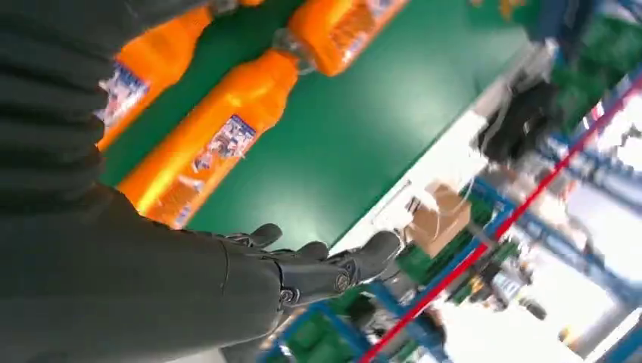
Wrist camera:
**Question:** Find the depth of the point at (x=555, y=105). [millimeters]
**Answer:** roughly 1007mm

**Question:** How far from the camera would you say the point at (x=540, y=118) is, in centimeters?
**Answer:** roughly 101.4cm

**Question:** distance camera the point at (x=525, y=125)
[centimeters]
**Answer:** roughly 101.8cm

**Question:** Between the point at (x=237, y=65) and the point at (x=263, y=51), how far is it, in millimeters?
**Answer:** roughly 39mm

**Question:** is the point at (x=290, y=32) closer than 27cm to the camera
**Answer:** no

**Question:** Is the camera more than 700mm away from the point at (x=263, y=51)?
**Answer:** no

